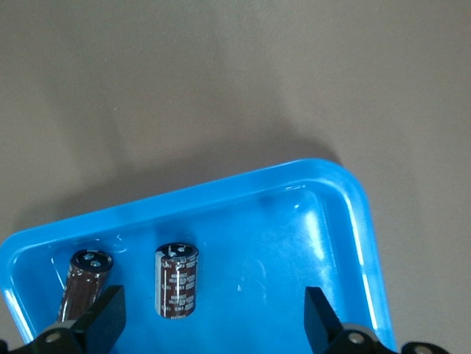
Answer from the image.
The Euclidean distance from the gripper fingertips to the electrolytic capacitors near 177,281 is 48 millimeters.
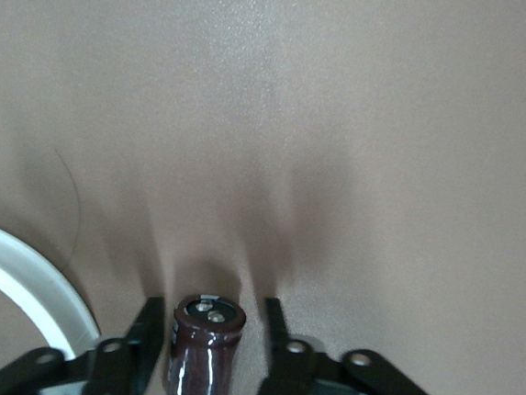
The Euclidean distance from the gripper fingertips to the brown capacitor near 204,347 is 32 millimeters.
